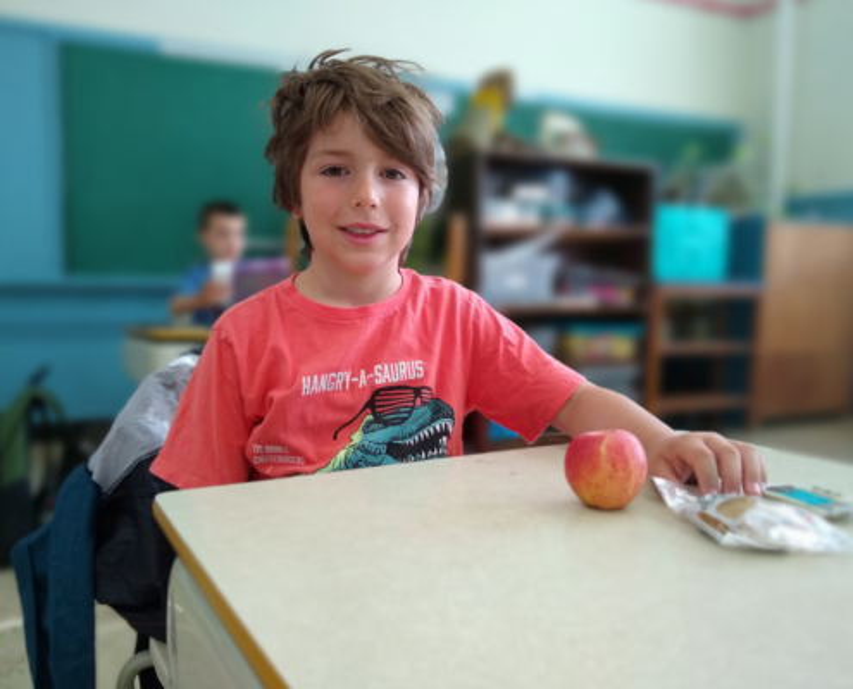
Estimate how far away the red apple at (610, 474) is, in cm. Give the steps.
Edge pixels: (564, 468), (647, 468)
True size ~ 6.2 cm
Size in pixels = 647 - 564 = 83 px
Focal length ~ 700 px
Depth = focal length * true size / size in pixels = 700 * 6.2 / 83 = 52.3 cm
